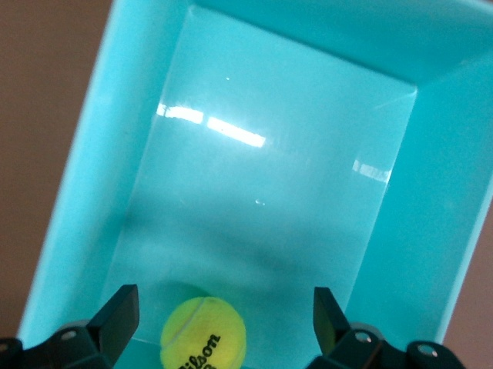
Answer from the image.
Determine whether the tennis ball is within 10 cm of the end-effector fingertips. Yes.
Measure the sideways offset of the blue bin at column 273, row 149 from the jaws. Laterally, the blue bin lies away from the gripper tips by 3.4 cm right.
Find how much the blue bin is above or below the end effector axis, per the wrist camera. To bring the jaws onto the blue bin vertically in the wrist view, the gripper should travel 8.0 cm up.
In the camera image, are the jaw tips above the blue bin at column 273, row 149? No.
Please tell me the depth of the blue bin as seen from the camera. The camera sees the blue bin at a depth of 26.5 cm.
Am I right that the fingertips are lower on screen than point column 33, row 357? No.
